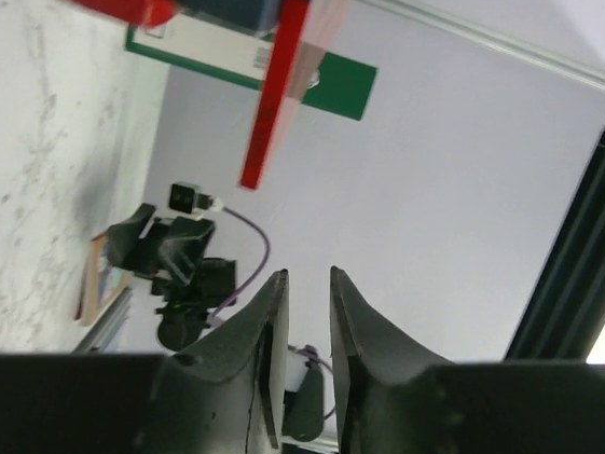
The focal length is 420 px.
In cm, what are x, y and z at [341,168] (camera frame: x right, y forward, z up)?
(8.3, 90.2, 12.5)

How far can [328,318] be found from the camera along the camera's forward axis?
1006mm

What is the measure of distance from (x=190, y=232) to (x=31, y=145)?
23.1 cm

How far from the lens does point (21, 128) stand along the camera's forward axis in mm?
351

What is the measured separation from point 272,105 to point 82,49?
0.426 metres

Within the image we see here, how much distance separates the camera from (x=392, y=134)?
887 mm

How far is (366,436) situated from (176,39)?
555 millimetres

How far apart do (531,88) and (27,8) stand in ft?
2.948

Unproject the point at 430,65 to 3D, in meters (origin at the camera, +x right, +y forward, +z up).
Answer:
(0.263, 0.849, 0.331)

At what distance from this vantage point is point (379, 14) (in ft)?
2.673

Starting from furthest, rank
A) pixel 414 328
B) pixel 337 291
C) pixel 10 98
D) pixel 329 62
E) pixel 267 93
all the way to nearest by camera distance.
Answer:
pixel 414 328
pixel 329 62
pixel 10 98
pixel 337 291
pixel 267 93

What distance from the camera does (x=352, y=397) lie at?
0.070 metres

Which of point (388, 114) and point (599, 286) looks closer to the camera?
point (388, 114)

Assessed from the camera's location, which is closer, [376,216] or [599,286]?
[376,216]

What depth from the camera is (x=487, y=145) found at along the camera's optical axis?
90.6cm

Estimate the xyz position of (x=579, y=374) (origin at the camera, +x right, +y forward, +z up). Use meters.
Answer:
(0.022, 0.032, -0.011)

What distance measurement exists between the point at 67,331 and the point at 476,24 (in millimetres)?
906

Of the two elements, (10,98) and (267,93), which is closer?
(267,93)

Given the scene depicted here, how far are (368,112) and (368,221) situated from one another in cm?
23.6

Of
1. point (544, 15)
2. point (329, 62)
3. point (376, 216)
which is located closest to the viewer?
point (329, 62)

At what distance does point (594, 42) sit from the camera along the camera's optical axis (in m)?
0.714

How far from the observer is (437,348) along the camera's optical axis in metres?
1.044

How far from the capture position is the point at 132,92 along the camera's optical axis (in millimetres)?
601
